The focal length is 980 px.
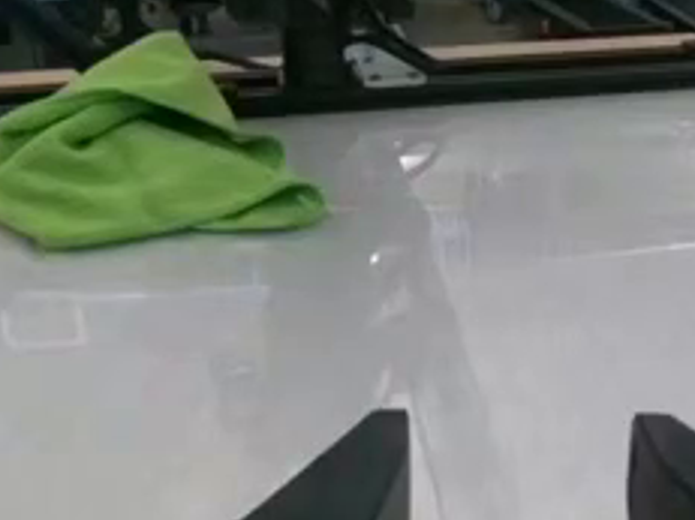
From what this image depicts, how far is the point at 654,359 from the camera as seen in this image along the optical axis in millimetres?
424

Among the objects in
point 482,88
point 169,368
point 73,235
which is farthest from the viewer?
point 482,88

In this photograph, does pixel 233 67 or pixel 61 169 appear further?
pixel 233 67

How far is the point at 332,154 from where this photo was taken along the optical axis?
665 mm

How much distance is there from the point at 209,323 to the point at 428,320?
0.346ft

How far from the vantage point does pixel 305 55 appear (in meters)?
0.74

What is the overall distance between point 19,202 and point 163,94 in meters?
0.11

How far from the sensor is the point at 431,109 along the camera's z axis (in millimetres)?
734

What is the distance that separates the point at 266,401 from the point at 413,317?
9.1cm

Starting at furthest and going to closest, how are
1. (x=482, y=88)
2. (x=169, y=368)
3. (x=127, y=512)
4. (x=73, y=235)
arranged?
(x=482, y=88)
(x=73, y=235)
(x=169, y=368)
(x=127, y=512)

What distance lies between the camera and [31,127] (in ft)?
2.01

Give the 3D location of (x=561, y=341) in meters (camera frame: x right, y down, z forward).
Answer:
(0.099, 0.037, 0.441)

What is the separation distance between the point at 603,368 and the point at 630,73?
39.4 cm

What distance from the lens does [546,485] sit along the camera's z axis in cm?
35.7

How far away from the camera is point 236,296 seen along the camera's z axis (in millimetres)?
498

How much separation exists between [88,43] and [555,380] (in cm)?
48.0

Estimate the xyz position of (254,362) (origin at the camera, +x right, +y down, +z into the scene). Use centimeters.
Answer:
(-4.1, 4.6, 44.3)

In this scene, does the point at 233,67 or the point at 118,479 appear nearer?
the point at 118,479

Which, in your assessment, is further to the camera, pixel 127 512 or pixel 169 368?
pixel 169 368

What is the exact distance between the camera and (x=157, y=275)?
0.52 metres

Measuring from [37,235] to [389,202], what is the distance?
0.20m

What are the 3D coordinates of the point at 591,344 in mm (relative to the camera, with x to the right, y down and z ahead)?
(112, 38, 437)

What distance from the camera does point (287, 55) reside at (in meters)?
0.74
